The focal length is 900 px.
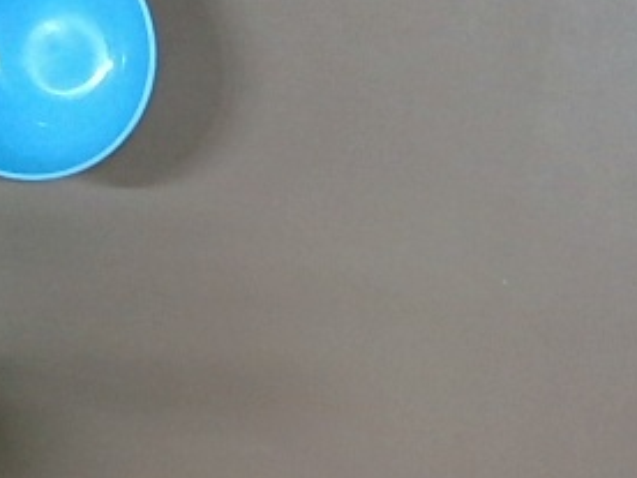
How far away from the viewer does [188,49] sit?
525 mm

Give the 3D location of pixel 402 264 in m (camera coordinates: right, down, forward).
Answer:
(0.051, 0.016, 0.535)

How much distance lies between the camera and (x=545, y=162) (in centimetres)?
52.0

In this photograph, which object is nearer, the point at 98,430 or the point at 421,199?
the point at 421,199

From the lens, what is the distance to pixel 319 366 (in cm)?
54.8

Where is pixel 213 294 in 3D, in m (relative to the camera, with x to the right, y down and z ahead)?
(-0.062, 0.034, 0.545)

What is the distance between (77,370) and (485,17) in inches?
12.66

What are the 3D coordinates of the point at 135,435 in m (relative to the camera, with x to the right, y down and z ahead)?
(-0.113, 0.123, 0.562)

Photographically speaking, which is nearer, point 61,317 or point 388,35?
point 388,35

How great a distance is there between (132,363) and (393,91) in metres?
0.227

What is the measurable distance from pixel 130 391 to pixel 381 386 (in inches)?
6.09

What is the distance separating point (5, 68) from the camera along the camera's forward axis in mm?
519

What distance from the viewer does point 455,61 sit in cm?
51.5

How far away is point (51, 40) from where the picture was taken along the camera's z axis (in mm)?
518

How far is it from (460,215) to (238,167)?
0.436 feet

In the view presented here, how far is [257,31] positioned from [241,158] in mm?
72

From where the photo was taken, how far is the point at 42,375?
1.834ft

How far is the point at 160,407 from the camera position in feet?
1.830

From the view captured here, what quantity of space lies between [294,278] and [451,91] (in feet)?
0.470

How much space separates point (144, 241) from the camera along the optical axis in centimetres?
54.2
